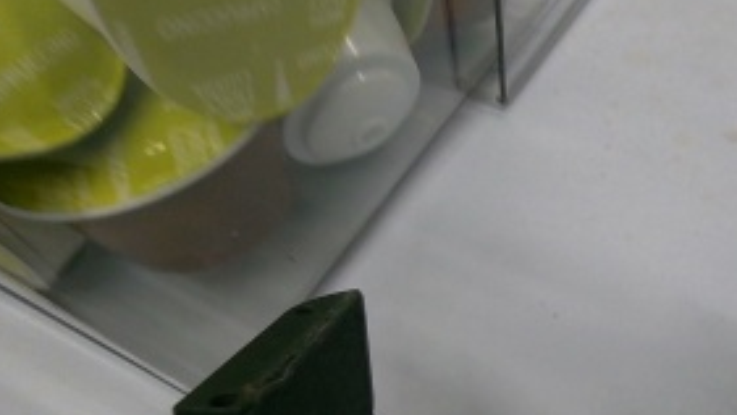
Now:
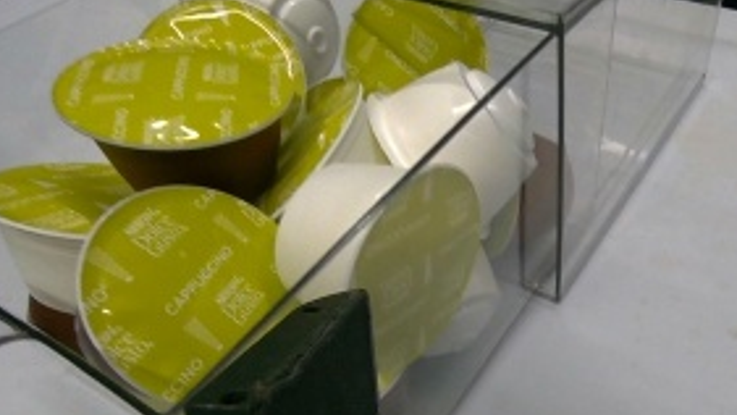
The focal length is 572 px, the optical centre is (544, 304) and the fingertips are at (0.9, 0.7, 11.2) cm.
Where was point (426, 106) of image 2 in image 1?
out of view
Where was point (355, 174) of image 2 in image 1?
out of view
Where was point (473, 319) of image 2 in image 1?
[377, 95]
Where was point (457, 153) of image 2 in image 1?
out of view
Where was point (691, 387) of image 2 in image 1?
[677, 198]
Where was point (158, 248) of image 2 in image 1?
out of view
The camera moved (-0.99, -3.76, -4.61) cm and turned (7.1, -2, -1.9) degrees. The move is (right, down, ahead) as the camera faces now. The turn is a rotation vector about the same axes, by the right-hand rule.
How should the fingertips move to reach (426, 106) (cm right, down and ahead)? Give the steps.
In image 1: out of view, so can't triangulate
Depth ≈ 15.7 cm
Right of the camera = (x − centre x) × depth / focal length = (426 − 544) × 15.7 / 572 = -3.2 cm
Down from the camera = (y − centre y) × depth / focal length = (106 − 304) × 15.7 / 572 = -5.4 cm
From the fingertips = (right, down, depth) − fingertips = (-3.2, -5.4, 15.7) − (0.9, 0.7, 11.2) = (-4.1, -6.1, 4.5) cm
Between the fingers? no
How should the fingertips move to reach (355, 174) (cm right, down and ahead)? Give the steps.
In image 1: out of view, so can't triangulate
Depth ≈ 13.3 cm
Right of the camera = (x − centre x) × depth / focal length = (355 − 544) × 13.3 / 572 = -4.4 cm
Down from the camera = (y − centre y) × depth / focal length = (174 − 304) × 13.3 / 572 = -3.0 cm
From the fingertips = (right, down, depth) − fingertips = (-4.4, -3.0, 13.3) − (0.9, 0.7, 11.2) = (-5.3, -3.7, 2.1) cm
Between the fingers? no
